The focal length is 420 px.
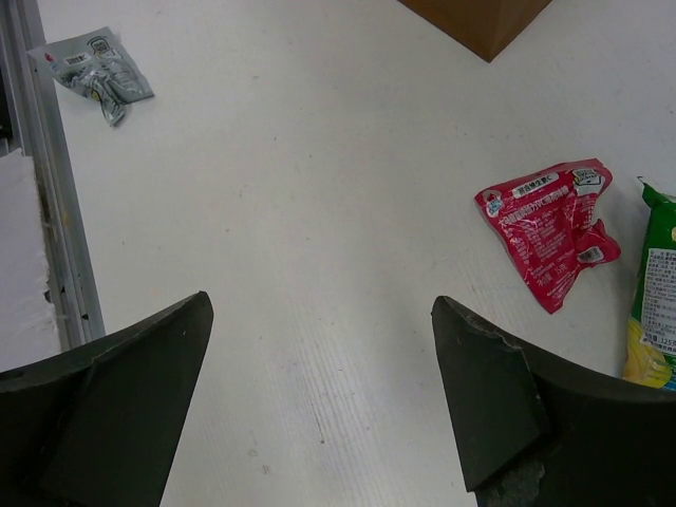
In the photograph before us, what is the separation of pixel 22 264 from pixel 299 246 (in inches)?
10.82

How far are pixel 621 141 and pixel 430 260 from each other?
162mm

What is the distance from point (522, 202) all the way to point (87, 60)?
42.0cm

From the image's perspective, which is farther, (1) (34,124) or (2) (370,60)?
(1) (34,124)

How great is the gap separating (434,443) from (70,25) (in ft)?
1.780

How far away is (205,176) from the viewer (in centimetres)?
36.6

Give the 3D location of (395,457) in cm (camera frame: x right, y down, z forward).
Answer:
(4.0, 13.8, 28.7)

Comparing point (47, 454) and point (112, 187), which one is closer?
point (47, 454)

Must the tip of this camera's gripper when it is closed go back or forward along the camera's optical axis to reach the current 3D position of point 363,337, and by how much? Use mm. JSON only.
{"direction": "forward", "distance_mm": 159}

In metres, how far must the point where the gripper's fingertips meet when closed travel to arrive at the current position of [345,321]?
0.167

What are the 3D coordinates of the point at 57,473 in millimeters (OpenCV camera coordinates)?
(-48, 37, 71)

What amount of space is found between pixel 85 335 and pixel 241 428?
17.4 cm

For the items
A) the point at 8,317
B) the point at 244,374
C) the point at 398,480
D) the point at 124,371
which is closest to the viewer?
the point at 124,371

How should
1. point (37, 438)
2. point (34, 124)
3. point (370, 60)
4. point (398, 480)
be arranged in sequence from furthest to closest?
point (34, 124) → point (370, 60) → point (398, 480) → point (37, 438)

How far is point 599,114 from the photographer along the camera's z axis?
303mm

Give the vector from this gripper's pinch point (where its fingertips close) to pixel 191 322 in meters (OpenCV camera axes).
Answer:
(-0.040, 0.003, -0.018)

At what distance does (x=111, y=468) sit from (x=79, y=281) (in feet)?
1.149

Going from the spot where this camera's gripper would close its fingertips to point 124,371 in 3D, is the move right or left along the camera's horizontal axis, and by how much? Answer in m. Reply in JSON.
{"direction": "left", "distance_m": 0.041}

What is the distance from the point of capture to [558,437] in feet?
0.218

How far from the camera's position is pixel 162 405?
11.0 centimetres

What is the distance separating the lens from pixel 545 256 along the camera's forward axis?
281mm

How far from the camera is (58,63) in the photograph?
0.376 metres

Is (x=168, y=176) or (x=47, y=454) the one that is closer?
(x=47, y=454)

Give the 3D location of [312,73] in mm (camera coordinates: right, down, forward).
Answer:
(-23, -164, 363)

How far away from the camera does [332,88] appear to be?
35.6 centimetres

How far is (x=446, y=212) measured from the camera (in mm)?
313

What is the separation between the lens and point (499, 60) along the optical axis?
0.328 m
